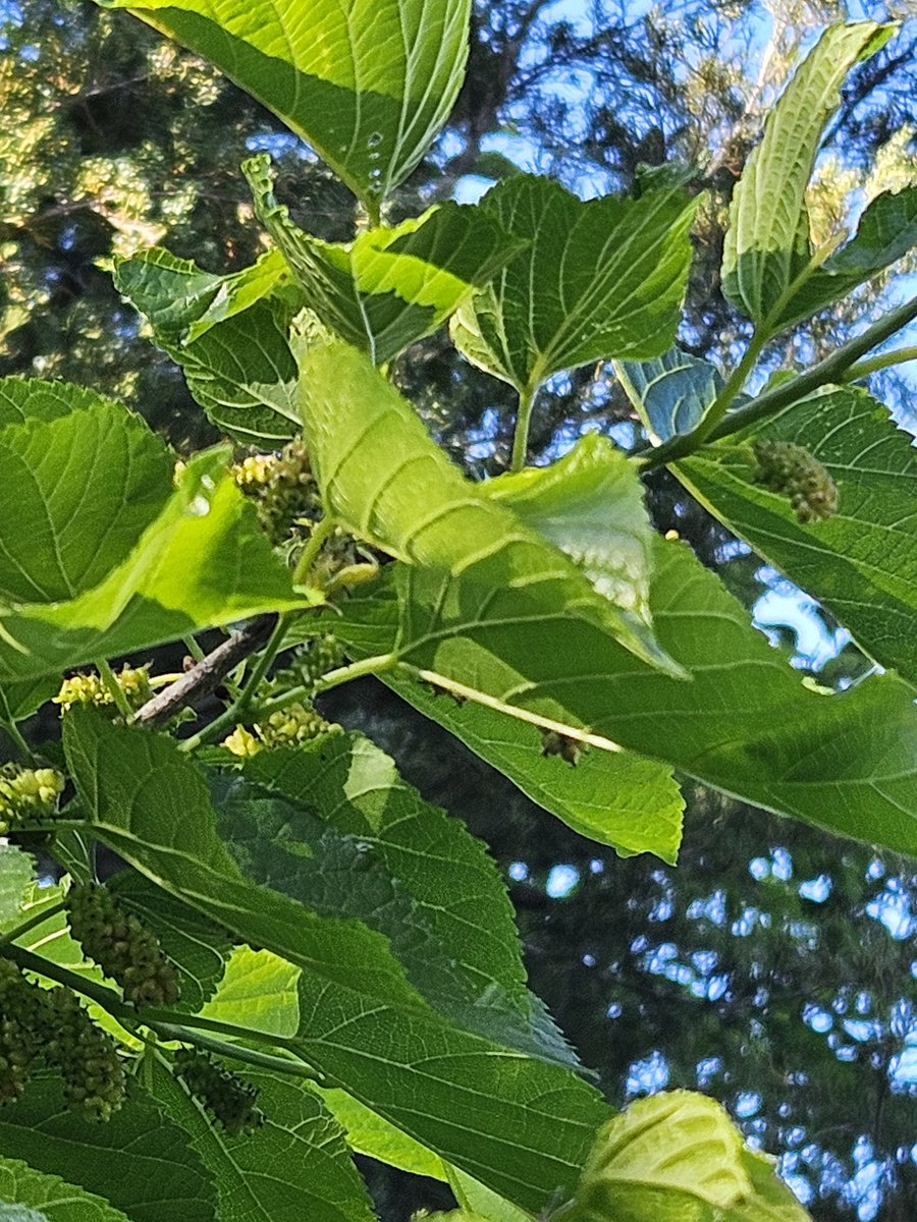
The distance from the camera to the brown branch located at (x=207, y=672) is 35 centimeters.
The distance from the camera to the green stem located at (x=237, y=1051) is 40 centimeters.
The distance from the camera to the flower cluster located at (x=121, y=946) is 34 centimeters.
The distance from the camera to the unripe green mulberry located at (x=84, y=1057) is 35 centimeters.
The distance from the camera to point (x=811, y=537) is 38 centimeters.
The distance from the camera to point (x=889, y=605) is 37 centimeters.
